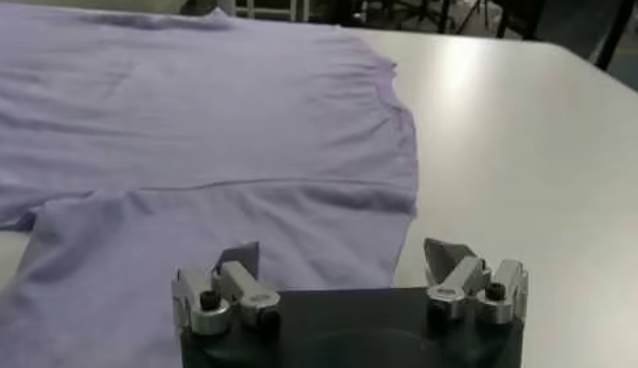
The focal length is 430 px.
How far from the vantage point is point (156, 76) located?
0.42 meters

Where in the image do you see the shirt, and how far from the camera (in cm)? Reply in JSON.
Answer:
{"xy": [194, 125], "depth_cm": 34.8}

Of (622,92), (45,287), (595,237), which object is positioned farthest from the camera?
(622,92)

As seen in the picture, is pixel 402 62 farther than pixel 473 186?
Yes

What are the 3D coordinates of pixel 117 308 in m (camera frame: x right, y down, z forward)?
(-0.089, 0.055, 0.199)

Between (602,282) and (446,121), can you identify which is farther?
(446,121)

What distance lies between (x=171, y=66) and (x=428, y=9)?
3.76 metres

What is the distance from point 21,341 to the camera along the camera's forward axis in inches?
7.23

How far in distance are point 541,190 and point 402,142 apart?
4.31 inches

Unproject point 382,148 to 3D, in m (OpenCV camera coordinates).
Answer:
(0.049, -0.027, 0.331)

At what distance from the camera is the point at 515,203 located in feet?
0.92

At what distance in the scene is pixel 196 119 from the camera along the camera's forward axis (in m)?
0.36

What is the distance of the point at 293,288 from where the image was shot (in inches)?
8.41

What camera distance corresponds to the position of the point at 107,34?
518 millimetres

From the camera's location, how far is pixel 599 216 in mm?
272

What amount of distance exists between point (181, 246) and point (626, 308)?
23.4 centimetres

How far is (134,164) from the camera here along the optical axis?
0.30 metres

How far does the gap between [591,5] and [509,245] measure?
2.49 m
